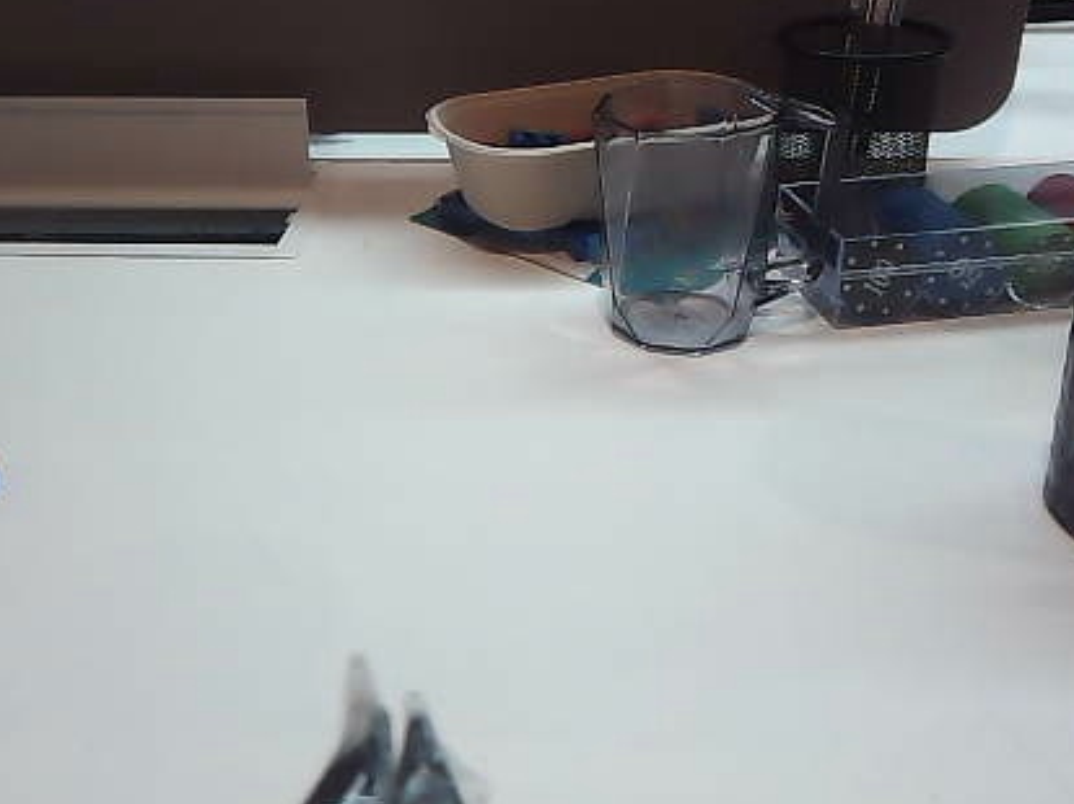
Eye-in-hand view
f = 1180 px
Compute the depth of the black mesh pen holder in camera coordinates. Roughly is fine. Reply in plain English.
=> It's about 61 centimeters away.
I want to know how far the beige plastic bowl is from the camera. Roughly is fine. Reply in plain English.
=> Roughly 59 centimeters.
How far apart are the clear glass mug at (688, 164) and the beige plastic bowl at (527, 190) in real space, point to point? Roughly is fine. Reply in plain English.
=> Best guess: 13 centimeters.
